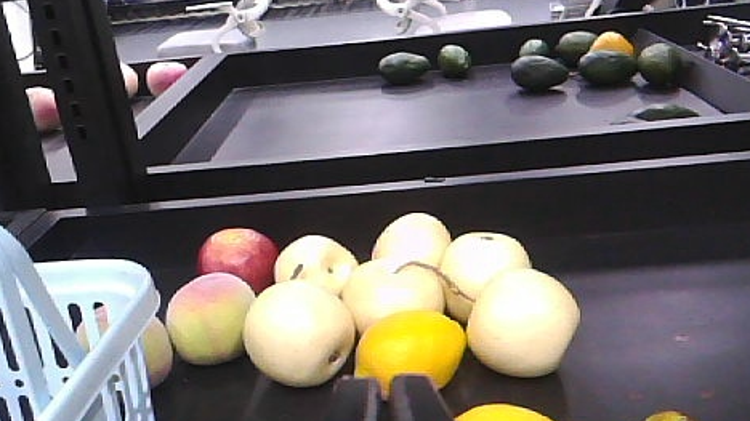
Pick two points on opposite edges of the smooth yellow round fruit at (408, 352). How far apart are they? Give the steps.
Actual size ≈ 7.9 cm
Edges: (356, 352), (462, 352)
Size in pixels = 462 − 356 = 106 px
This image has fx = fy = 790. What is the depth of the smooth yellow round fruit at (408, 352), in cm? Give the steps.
Depth = focal length × actual size / size in pixels = 790 × 7.9 / 106 = 58.9 cm
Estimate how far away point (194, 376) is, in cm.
66.0
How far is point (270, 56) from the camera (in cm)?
160.6
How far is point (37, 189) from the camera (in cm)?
92.5
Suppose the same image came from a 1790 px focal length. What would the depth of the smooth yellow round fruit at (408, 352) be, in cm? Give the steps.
Depth = focal length × actual size / size in pixels = 1790 × 7.9 / 106 = 133.4 cm
